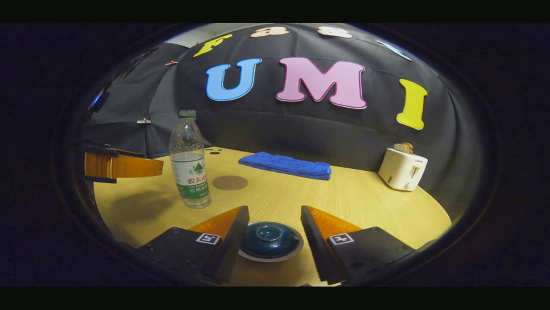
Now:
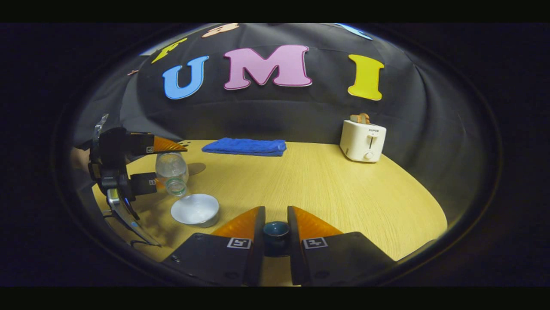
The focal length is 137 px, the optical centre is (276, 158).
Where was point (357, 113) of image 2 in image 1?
[401, 141]
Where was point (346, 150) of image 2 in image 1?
[389, 178]
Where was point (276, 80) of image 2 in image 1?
[332, 98]
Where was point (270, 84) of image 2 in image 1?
[326, 101]
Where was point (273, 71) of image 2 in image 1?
[330, 88]
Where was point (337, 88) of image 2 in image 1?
[387, 114]
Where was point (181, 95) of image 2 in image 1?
[225, 98]
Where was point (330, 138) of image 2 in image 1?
[370, 165]
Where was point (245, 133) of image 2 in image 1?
[288, 150]
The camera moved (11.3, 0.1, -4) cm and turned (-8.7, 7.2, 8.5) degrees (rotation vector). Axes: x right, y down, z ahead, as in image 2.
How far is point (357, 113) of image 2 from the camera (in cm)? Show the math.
Same point in image 1: (401, 141)
Lens distortion: too large to triangulate
Depth ≈ 51.1 cm
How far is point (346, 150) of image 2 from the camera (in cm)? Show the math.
Same point in image 1: (389, 178)
Lens distortion: too large to triangulate
Depth ≈ 47.4 cm
